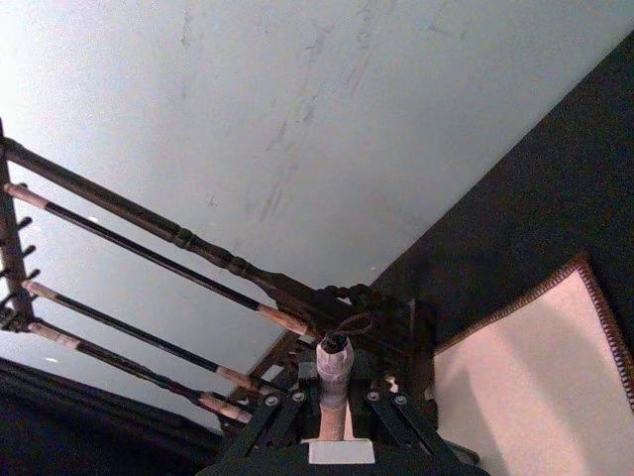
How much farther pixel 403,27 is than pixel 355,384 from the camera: 14.2 cm.
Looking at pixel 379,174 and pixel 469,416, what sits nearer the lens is pixel 469,416.
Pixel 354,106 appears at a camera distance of 34.2 cm.
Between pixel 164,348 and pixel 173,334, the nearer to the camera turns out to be pixel 164,348.
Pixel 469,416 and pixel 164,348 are 25.8 cm apart.
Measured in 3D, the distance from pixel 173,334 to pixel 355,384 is 64.2 cm.
